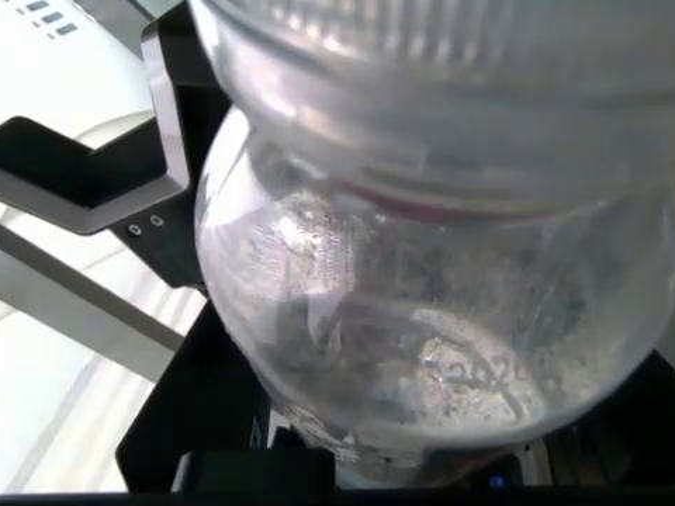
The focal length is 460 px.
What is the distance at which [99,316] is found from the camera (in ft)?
4.19

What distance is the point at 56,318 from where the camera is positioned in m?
1.21

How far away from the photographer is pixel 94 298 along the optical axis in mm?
1254

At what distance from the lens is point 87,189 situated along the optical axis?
282mm

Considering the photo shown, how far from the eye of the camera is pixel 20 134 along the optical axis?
0.930 ft

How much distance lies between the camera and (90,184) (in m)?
0.28

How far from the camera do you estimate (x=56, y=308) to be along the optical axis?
1.20 m

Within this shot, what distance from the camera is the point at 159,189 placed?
252 mm

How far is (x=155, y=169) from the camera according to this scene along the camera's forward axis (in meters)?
0.25
